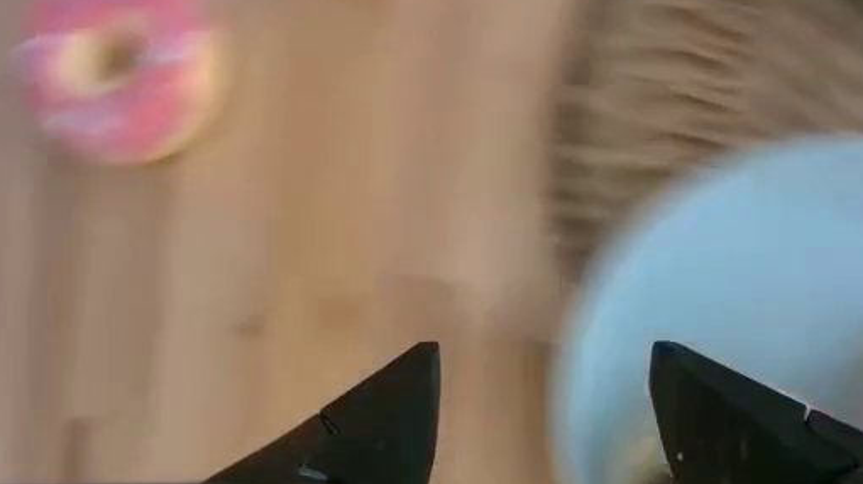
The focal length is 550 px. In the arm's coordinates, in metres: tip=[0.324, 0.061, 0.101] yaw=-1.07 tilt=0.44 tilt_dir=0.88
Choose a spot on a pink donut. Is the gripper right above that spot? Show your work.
Pink donut: pixel (119, 80)
Going straight down, the gripper lands at: (576, 341)
Offset right in the picture ≈ -0.206 m
Offset up in the picture ≈ 0.114 m
Picture right, in the arm's axes = (cos(yaw), sin(yaw)) = (cos(-1.07), sin(-1.07)) = (0.480, -0.877)
Picture up, in the arm's axes = (-sin(yaw), cos(yaw)) = (0.877, 0.480)
Move = offset right × picture right + offset up × picture up = -0.206 × (0.480, -0.877) + 0.114 × (0.877, 0.480) = (0.001, 0.235) m
New position = tip + move = (0.324, 0.061) + (0.001, 0.235) = (0.325, 0.296) m
Length of the move = √(0.001² + 0.235²) = 0.235 m
Lined up (within 0.02 m)? 0.235 ≥ 0.02, so no
